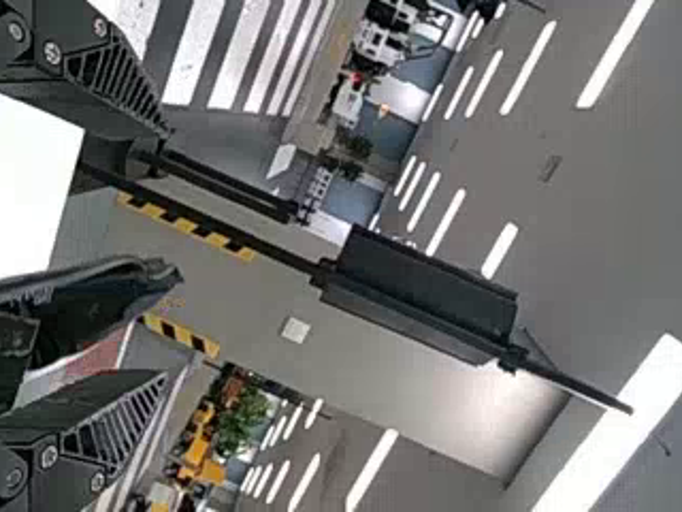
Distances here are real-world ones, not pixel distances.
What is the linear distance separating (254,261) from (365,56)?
644.2 centimetres

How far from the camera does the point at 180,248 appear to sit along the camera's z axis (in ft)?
7.760

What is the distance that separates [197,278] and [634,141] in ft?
9.260

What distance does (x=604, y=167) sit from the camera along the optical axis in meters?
3.179

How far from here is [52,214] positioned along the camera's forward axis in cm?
54.4

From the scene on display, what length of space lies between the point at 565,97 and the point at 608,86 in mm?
679

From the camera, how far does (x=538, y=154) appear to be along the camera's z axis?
434.6 cm

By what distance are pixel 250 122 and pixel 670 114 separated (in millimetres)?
3110

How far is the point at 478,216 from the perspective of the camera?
516.7 centimetres

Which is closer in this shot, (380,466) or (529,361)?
(529,361)

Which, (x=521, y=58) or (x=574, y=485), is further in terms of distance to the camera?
(x=521, y=58)

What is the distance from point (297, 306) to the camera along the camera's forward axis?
2.417 meters

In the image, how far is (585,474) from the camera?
7.106 ft

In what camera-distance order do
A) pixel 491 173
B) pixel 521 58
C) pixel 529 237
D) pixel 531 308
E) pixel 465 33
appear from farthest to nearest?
pixel 465 33 > pixel 521 58 > pixel 491 173 > pixel 529 237 > pixel 531 308

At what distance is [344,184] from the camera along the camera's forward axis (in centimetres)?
943.5

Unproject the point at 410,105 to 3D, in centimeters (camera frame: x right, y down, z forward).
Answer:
(138.3, -302.0, 926.0)

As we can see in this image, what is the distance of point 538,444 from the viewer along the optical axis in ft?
8.362

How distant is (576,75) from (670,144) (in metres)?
1.993

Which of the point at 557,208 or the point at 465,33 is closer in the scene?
the point at 557,208

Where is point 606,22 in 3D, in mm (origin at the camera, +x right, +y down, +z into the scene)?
(2388, -2107, 4159)

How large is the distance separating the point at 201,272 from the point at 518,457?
2006 millimetres

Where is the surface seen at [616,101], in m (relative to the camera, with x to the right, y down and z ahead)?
(2.012, -1.130, 3.378)

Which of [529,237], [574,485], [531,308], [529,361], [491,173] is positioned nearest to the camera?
[529,361]
